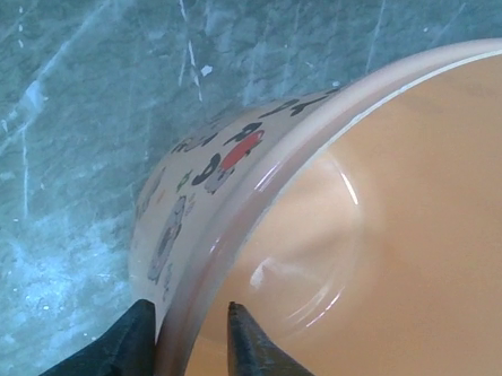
Is the bucket seen at (x=435, y=216) less than 7 cm from where the fingers end?
[1] No [2] Yes
Answer:
[1] No
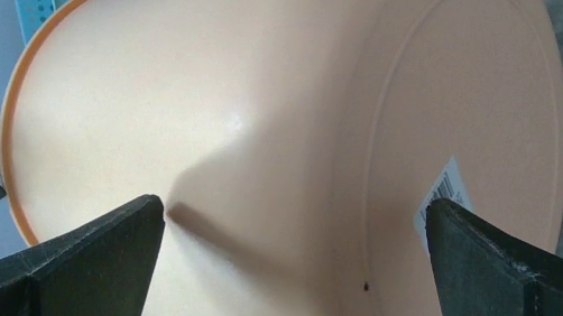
Is the white barcode label less than 11 cm from where the fingers end?
[1] Yes [2] No
Answer:
[1] Yes
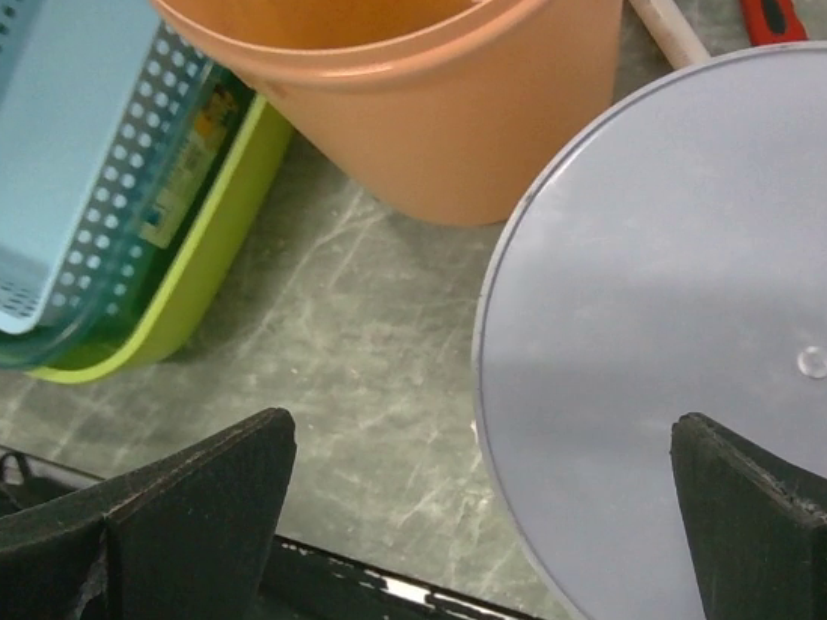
Is the bucket seen at (x=436, y=82) less than 40 cm from where the fingers end?
[1] No [2] Yes
Answer:
[2] Yes
